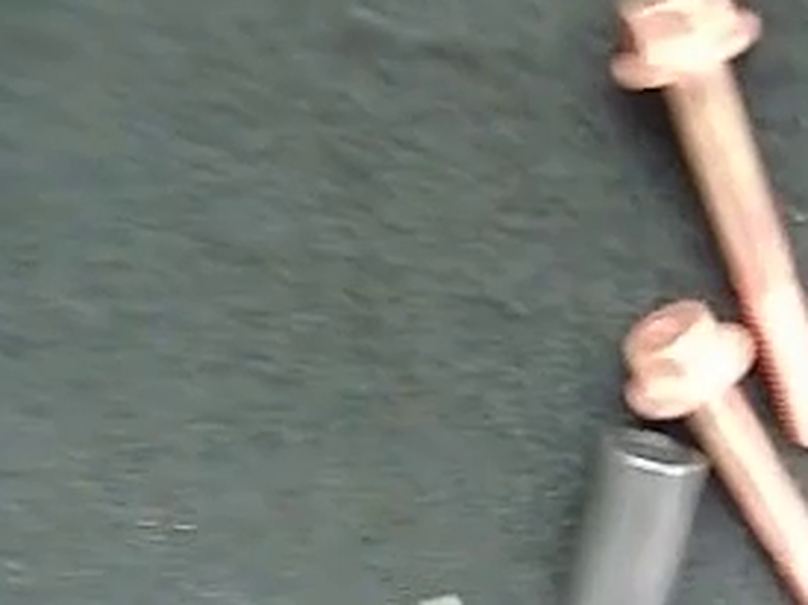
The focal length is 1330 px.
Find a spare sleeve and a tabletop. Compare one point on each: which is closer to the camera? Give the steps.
Spare sleeve: at (633, 541), depth ≈ 21.1 cm
Tabletop: at (13, 224), depth ≈ 19.0 cm
Depths: 19.0 < 21.1
Answer: tabletop
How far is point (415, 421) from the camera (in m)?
0.204
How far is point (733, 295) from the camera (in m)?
0.201
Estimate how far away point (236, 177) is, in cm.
19.0
